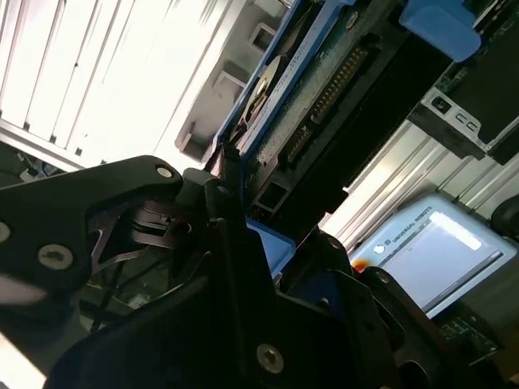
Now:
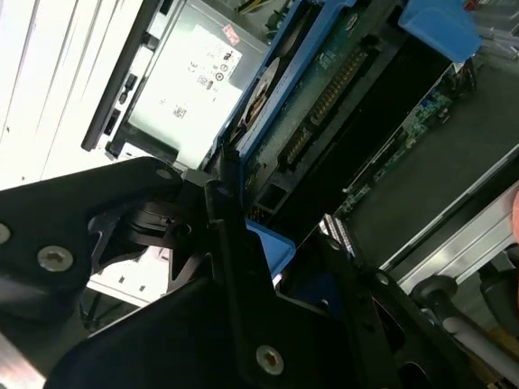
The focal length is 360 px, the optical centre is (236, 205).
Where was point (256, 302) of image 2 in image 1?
on the gripper
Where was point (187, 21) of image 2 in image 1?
out of view
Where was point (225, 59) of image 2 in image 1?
out of view
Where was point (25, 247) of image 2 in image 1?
on the gripper
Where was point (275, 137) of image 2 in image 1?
moved
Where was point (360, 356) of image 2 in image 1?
on the gripper
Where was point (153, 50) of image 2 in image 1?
out of view
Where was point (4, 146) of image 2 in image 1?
[60, 21]
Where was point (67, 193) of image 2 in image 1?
on the gripper
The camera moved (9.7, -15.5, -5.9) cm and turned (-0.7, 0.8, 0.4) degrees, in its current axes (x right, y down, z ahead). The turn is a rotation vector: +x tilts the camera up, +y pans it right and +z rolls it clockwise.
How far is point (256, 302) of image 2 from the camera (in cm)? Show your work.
In image 1: it moves with the camera, so can't triangulate
Estimated depth: about 7.5 cm
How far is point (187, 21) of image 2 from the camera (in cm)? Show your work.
In image 1: out of view, so can't triangulate
Estimated depth: about 27.3 cm
